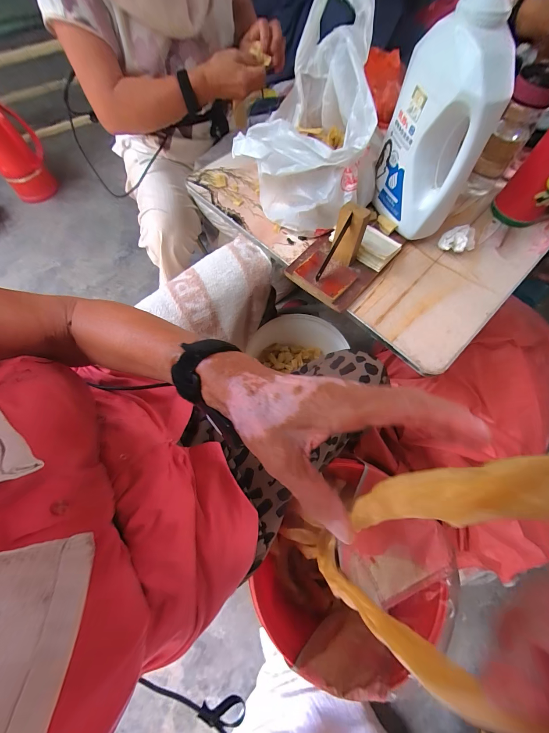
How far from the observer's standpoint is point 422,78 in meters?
0.36

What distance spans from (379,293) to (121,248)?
3.876 feet

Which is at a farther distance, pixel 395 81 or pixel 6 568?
pixel 395 81

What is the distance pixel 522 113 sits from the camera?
18.91 inches

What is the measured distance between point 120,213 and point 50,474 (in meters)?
1.54

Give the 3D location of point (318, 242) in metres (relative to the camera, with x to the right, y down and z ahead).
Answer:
(0.078, -0.219, 0.505)

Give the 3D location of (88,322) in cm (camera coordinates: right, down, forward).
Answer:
(-18.2, -4.3, 28.0)

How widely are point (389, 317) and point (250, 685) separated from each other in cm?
83.9

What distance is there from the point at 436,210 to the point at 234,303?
0.36 m

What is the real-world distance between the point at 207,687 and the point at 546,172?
1.19 m

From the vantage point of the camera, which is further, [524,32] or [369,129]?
[524,32]

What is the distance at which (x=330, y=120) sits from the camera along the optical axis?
49.3 cm

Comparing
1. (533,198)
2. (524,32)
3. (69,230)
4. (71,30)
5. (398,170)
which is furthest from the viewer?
(69,230)

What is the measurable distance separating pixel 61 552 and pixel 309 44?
733 millimetres

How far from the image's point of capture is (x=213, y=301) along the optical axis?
19.15 inches

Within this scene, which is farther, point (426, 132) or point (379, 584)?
point (379, 584)

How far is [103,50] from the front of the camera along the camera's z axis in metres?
0.57

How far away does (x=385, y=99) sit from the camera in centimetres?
63.2

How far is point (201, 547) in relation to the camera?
316 millimetres

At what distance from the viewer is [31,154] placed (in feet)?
4.24

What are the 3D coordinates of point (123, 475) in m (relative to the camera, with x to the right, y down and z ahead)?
(-0.148, 0.106, 0.280)

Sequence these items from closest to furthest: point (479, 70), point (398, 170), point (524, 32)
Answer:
1. point (479, 70)
2. point (398, 170)
3. point (524, 32)

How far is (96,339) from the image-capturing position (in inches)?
10.91
